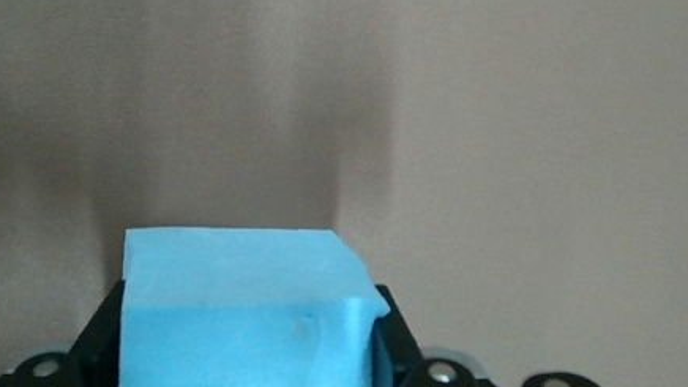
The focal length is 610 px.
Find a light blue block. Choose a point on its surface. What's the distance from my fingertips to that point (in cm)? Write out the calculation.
Where the fingertips would meet: at (252, 334), depth ≈ 16.4 cm
Light blue block: at (245, 324), depth ≈ 12.3 cm
Forward = object depth − fingertip depth = 12.3 − 16.4 = -4.1 cm
Right of the fingertips ≈ 0.1 cm
Down from the fingertips ≈ -1.8 cm
Total distance = √(forward² + right² + down²) = √((-4.1)² + 0.1² + (-1.8)²) = 4.5 cm
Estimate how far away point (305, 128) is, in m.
0.180
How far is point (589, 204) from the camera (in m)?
0.200
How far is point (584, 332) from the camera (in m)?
0.205
